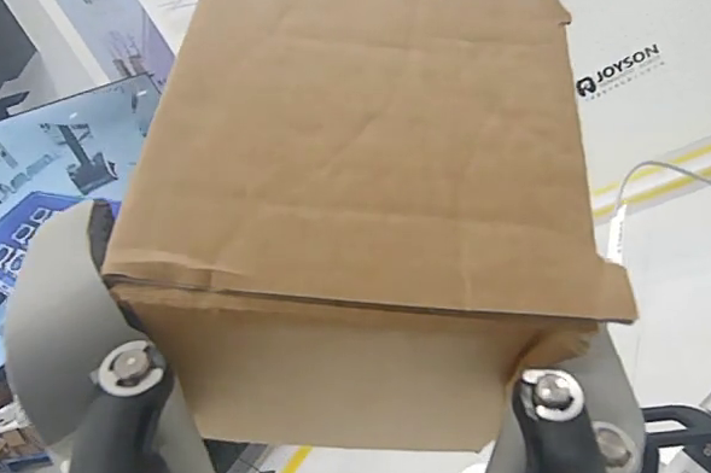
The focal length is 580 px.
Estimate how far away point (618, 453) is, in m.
0.09
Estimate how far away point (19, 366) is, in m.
0.09
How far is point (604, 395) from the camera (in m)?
0.09
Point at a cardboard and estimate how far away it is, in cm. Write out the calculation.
Location: (353, 227)
Endpoints: (124, 200), (592, 225)
Apparent span = sqrt((592 - 124)^2 + (225 - 200)^2) = 469 px
Actual span ≈ 7.8 cm
Distance = focal length * actual span / apparent span = 580 * 7.8 / 469 = 9.6 cm
